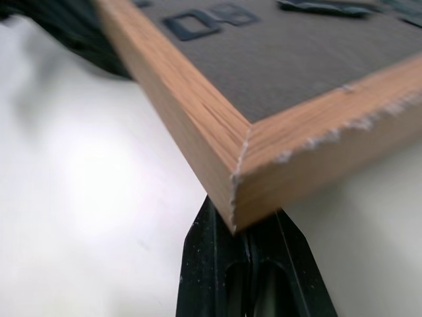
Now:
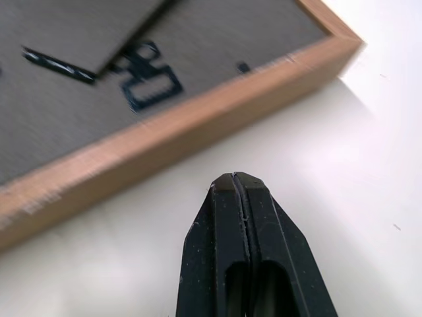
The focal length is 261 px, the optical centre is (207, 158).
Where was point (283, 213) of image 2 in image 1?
on the gripper
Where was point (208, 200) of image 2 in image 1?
on the gripper
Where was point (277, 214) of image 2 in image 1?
on the gripper
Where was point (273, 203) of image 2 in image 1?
on the gripper
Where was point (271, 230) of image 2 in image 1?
on the gripper
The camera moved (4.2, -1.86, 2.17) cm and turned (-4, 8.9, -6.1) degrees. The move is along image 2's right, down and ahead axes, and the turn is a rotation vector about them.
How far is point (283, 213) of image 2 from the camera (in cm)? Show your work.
Match in image 1: it moves with the camera, so can't triangulate
Estimated depth ≈ 6.9 cm
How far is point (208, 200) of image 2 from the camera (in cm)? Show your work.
Match in image 1: it moves with the camera, so can't triangulate
Estimated depth ≈ 7.7 cm
